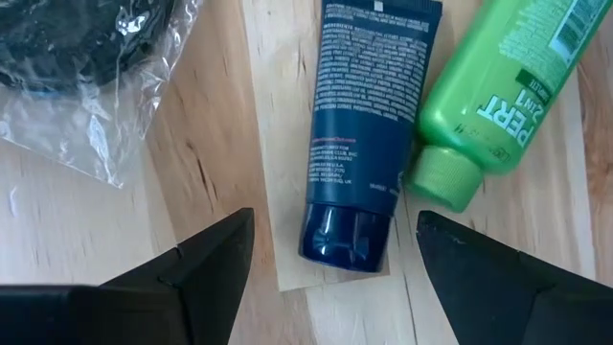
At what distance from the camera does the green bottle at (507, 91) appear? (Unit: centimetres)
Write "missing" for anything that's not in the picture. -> 9.5 cm
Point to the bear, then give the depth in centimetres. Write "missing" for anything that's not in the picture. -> missing
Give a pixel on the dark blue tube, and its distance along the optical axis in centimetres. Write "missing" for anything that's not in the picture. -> (364, 144), 9.5 cm
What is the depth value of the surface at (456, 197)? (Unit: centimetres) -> 9.8 cm
